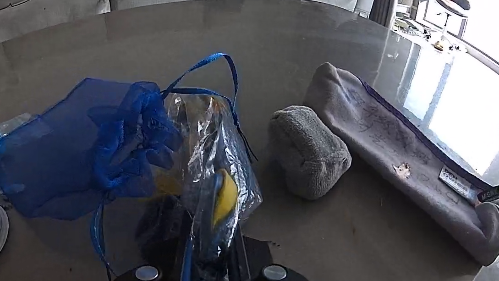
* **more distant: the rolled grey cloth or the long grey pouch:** the long grey pouch
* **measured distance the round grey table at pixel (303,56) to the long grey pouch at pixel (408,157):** 203 mm
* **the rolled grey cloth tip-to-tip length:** 54 mm
